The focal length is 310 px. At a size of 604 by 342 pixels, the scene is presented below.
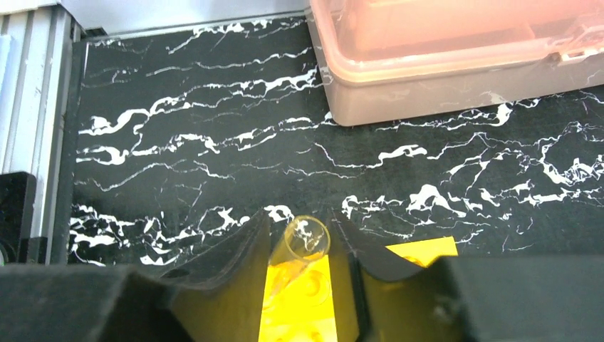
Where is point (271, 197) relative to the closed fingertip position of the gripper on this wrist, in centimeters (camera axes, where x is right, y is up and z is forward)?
(-2.3, -0.5, 16.2)

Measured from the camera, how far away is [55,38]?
38.5 cm

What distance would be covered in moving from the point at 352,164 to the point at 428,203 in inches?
3.37

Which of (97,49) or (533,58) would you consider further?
(97,49)

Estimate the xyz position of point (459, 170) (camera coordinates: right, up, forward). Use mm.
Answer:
(163, 4, 320)

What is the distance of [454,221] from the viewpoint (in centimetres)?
30.2

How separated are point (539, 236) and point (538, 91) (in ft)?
0.495

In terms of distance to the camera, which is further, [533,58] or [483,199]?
[483,199]

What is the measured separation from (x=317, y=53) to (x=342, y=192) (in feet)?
0.501

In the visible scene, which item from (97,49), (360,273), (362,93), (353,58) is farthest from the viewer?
(97,49)

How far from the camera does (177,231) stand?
0.300 m

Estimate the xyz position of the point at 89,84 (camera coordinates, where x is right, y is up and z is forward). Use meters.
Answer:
(-0.250, 0.105, 0.358)

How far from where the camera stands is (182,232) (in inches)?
11.81

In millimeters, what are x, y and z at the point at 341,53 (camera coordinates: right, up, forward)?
(29, 88, 226)

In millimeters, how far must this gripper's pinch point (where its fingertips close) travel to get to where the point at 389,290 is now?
103

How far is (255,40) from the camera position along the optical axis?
37.8 centimetres

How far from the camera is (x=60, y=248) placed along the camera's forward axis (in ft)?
0.969

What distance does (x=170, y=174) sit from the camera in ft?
1.050

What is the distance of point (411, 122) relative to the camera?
0.339 metres

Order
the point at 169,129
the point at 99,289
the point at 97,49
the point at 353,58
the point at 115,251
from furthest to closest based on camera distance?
the point at 97,49 → the point at 169,129 → the point at 115,251 → the point at 353,58 → the point at 99,289

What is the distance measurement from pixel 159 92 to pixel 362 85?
240mm

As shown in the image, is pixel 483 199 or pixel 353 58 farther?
pixel 483 199

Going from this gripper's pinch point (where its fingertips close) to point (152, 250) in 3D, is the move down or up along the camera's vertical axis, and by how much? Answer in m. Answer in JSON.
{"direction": "down", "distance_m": 0.055}

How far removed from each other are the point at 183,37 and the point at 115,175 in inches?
7.40

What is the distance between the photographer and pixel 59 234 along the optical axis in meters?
0.300

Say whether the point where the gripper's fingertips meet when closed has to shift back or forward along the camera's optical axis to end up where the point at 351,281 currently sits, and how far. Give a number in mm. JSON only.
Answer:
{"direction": "back", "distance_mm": 69}

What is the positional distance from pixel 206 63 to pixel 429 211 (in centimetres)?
30.1
